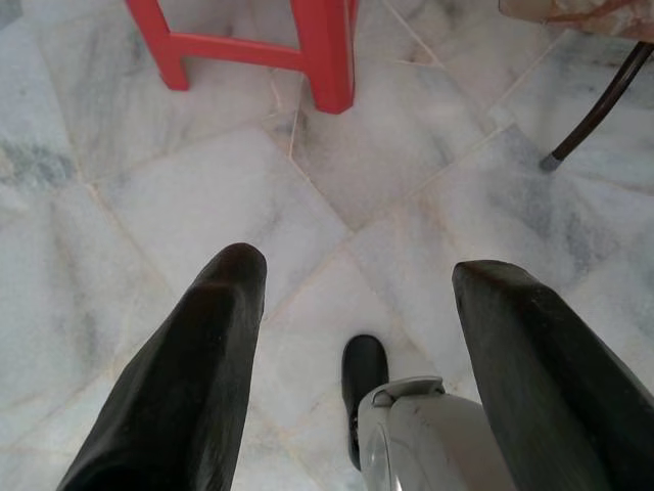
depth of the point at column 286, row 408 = 63.1cm
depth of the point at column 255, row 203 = 68.3cm
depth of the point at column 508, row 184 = 67.7cm
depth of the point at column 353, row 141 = 69.6cm
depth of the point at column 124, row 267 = 67.3cm
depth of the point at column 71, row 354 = 65.7cm
